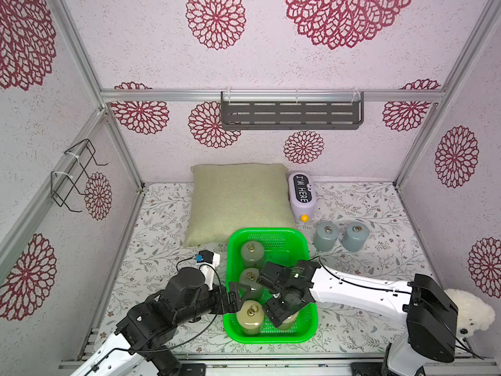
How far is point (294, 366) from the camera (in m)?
0.787
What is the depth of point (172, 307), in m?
0.523
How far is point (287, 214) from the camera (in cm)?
101.0
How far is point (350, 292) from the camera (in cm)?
51.8
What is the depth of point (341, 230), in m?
1.085
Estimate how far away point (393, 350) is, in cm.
63.4
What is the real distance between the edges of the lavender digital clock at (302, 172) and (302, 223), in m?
0.220
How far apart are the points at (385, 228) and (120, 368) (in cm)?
99.0
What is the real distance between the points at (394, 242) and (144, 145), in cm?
106.5
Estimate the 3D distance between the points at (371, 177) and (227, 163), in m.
0.670
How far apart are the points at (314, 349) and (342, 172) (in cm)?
77.1
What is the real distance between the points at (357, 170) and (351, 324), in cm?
68.7
